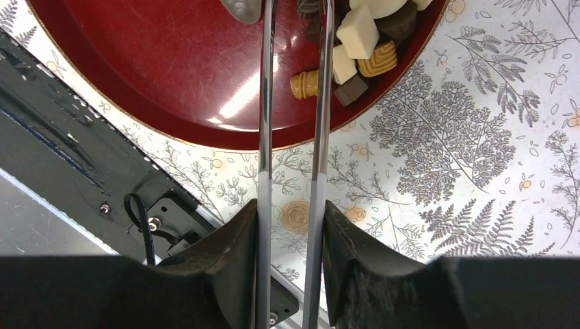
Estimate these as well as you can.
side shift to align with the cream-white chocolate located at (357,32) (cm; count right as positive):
+4.3
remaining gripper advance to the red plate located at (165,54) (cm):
14.2
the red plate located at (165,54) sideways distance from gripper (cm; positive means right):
-10.2
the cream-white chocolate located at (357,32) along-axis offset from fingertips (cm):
11.0
